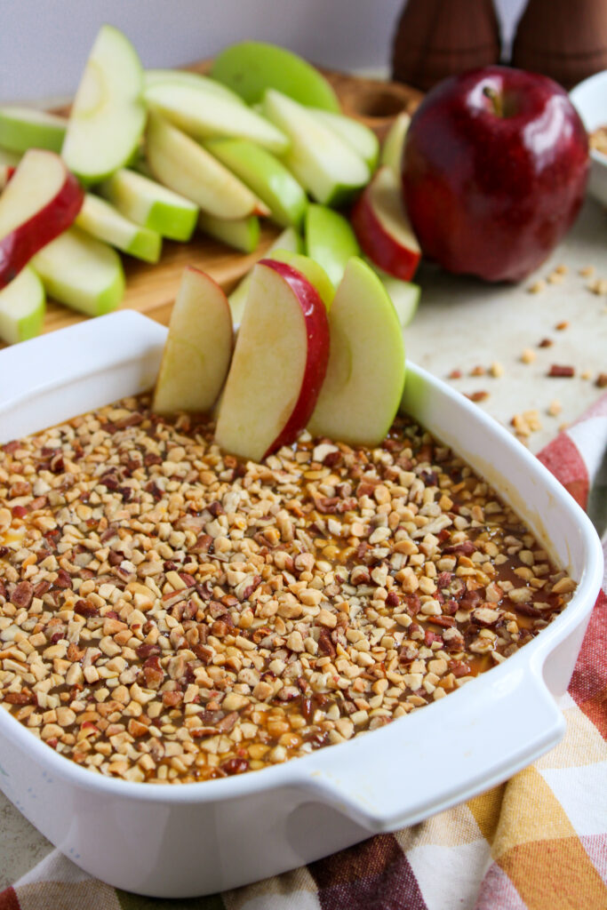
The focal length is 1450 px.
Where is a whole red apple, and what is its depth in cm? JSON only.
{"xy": [493, 172], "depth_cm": 52.0}
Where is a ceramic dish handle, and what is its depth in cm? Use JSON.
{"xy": [436, 770], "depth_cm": 33.1}
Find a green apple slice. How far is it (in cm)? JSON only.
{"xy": [361, 363], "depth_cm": 43.8}
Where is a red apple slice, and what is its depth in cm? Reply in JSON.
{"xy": [275, 363], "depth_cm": 43.3}
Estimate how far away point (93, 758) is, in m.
0.35
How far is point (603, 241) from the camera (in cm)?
61.2
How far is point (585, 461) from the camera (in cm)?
46.6
